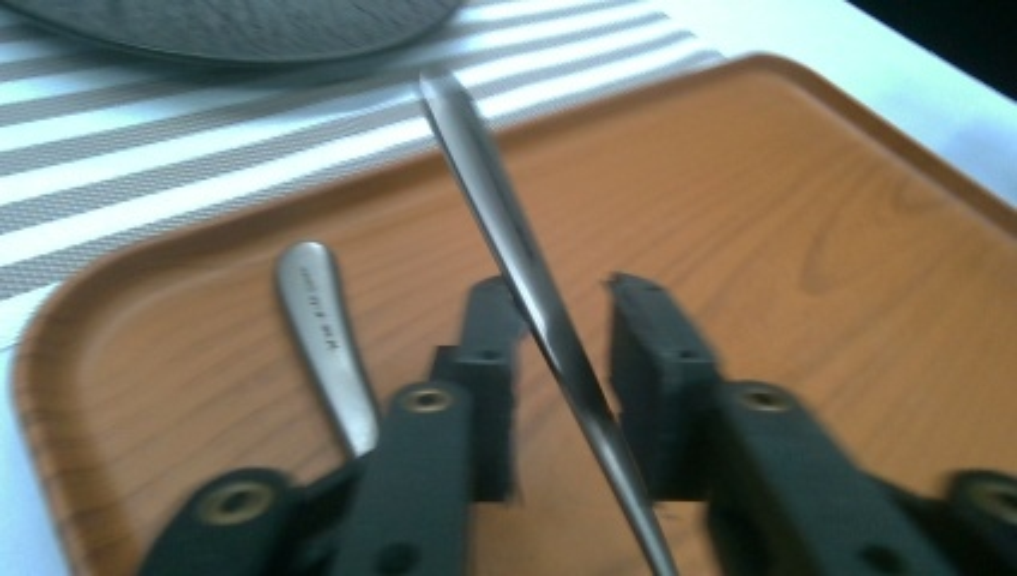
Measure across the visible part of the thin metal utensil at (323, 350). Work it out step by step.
Real size ≈ 1.3 cm
Opposite edges: (304, 357), (354, 340)
Size in the image = √((354 − 304)² + (357 − 340)²) = 53 px
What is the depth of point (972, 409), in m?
0.189
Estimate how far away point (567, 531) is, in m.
0.130
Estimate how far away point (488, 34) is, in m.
0.266
